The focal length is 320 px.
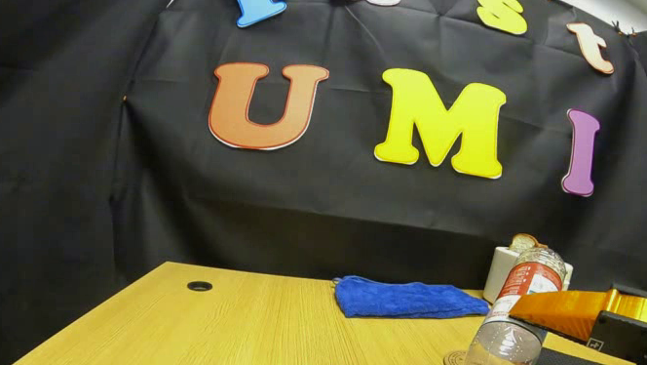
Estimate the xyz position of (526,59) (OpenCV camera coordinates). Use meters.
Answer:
(0.610, -0.478, 0.746)

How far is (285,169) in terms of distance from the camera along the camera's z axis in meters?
0.748

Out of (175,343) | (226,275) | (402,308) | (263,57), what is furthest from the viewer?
(263,57)

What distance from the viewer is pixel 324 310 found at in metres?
0.520

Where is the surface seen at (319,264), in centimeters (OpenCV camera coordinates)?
(-1.1, 22.3, 72.2)

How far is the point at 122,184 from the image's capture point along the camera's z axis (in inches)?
29.24

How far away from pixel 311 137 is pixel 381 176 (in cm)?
19.9

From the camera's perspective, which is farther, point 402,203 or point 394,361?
point 402,203

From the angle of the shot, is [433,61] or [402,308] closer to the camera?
[402,308]

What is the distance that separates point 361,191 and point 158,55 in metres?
0.764

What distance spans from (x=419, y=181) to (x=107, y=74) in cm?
90.1

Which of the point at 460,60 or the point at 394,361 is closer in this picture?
the point at 394,361

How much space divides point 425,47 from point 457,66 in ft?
0.347

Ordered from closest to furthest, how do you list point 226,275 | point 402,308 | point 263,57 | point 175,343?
point 175,343 < point 402,308 < point 226,275 < point 263,57

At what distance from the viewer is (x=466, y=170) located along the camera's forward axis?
0.727 metres

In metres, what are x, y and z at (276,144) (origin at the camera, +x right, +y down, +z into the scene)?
(-0.115, -0.108, 0.759)

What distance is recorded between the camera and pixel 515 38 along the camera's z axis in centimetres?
75.1

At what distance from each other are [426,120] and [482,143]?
0.531 ft

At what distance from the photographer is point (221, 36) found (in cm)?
81.1

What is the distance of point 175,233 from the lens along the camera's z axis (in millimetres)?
757

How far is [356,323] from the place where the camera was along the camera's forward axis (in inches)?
18.70

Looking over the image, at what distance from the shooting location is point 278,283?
64.7 cm

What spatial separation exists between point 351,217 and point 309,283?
0.660ft
